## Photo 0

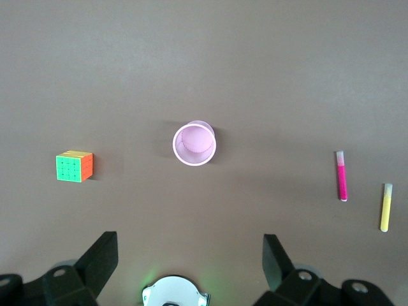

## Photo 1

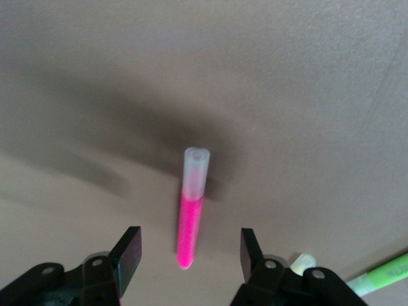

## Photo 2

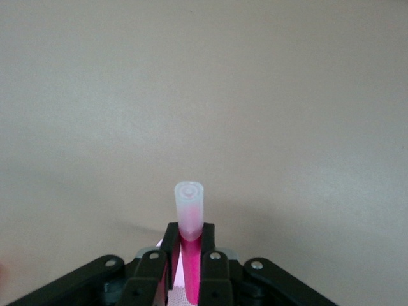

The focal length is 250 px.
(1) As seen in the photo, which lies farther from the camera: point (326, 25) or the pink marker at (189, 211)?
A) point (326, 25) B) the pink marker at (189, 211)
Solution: A
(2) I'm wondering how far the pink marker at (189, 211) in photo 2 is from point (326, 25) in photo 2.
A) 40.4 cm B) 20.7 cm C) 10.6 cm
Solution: A
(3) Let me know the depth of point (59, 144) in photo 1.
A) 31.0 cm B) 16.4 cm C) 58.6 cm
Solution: B
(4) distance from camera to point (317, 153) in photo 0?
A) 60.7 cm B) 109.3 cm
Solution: A
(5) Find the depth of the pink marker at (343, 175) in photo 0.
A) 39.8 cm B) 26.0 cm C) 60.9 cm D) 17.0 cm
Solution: C
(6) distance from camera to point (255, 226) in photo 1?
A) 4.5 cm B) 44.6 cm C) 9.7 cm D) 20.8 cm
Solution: D
